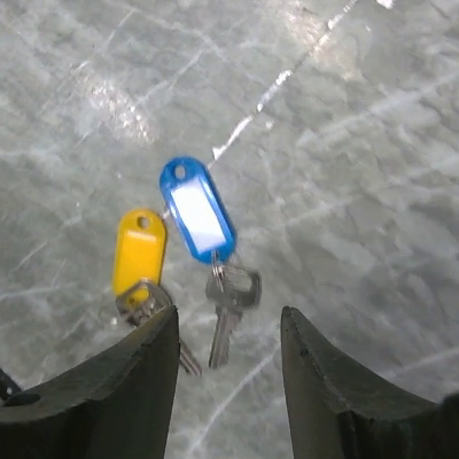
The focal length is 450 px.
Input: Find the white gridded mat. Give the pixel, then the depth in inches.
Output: No white gridded mat in this image
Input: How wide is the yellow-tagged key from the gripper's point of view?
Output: 0.9 inches
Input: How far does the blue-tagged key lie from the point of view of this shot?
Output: 7.7 inches
